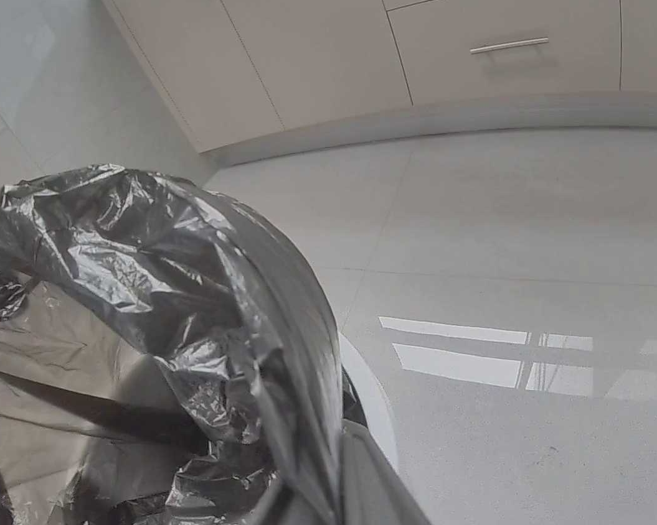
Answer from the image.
Check: the surface at x=383, y=119 nearer than 0.4 m to camera?

No.

If you stretched a string from the surface at x=527, y=242 straight to the surface at x=490, y=259, how long would it be?

Approximately 0.068 m.

depth of the surface at x=527, y=242

Roughly 0.450 m.

How far is the surface at x=312, y=120 from the surface at x=282, y=69?

Close to 0.159 m.

Which would the camera see as farther away: the surface at x=490, y=259 or the surface at x=352, y=99?

The farther one is the surface at x=352, y=99.

How far does the surface at x=383, y=119 sit from the surface at x=340, y=191?

Straight line: 0.231 m.

distance from camera to the surface at x=282, y=69?

It's roughly 0.738 m from the lens.

